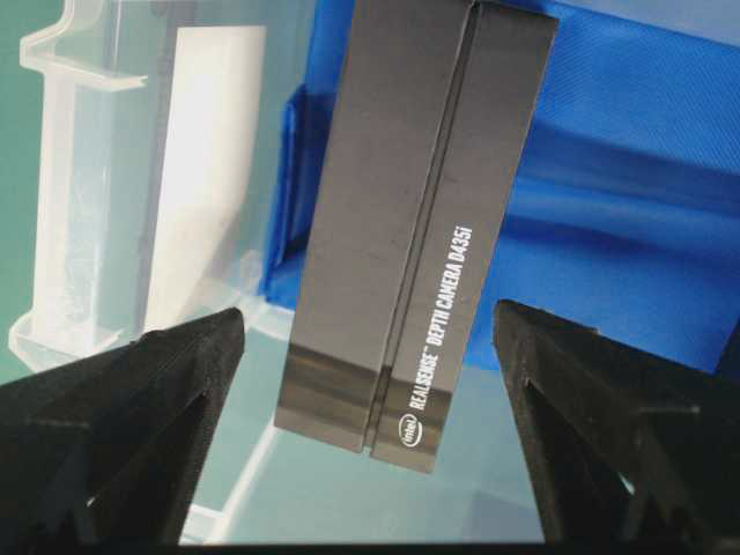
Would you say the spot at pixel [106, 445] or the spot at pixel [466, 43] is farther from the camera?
The spot at pixel [466, 43].
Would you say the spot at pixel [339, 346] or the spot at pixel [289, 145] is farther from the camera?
The spot at pixel [289, 145].
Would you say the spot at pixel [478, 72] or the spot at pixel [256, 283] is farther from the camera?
The spot at pixel [256, 283].
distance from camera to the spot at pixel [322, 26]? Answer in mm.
295mm.
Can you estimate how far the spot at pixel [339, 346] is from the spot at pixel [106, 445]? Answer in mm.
144mm.
